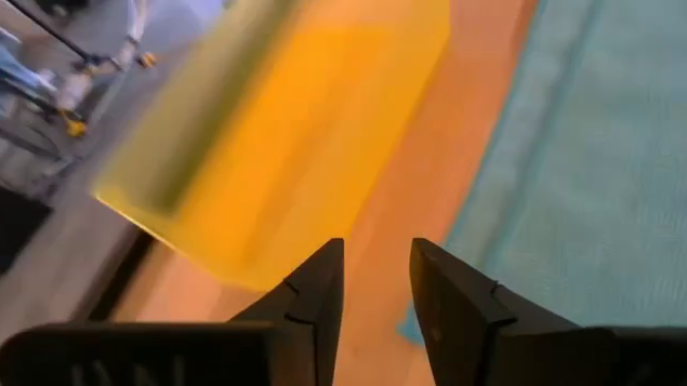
Question: Which is farther out, pixel (563, 122) or pixel (466, 51)?
A) pixel (466, 51)
B) pixel (563, 122)
Answer: A) pixel (466, 51)

Question: What depth does the camera see pixel (520, 183) at?
A) 15.7 in
B) 7.8 in
Answer: B) 7.8 in

Question: Please report the distance between the lens and pixel (589, 182).
A) 12.3 in
B) 7.2 in
C) 4.2 in
D) 2.5 in
Answer: B) 7.2 in

Question: how far away is pixel (174, 205) from the camera in this shot
A) 12.0 in
B) 24.1 in
C) 6.0 in
Answer: A) 12.0 in

